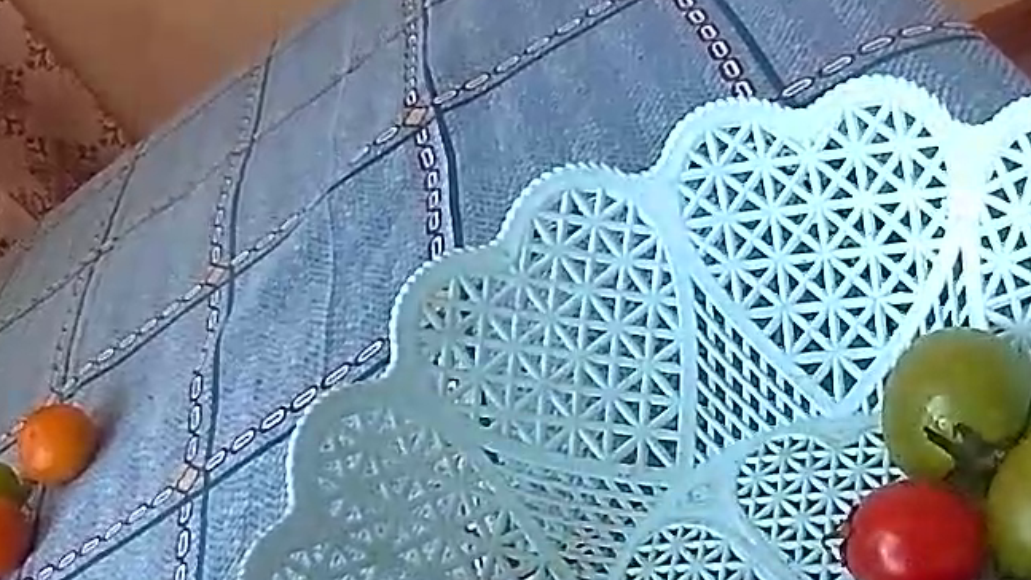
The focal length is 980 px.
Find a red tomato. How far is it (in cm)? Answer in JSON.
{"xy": [915, 539], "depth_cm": 17.9}
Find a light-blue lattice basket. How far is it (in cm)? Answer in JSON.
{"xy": [596, 474], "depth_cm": 23.8}
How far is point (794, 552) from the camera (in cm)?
21.1
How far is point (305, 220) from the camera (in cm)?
42.1
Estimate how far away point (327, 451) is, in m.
0.21
